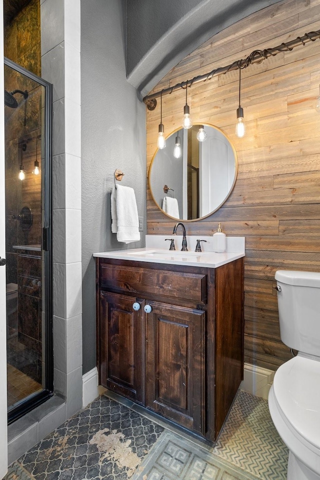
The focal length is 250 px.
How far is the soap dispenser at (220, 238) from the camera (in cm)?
162.8
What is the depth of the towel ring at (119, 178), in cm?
176.8
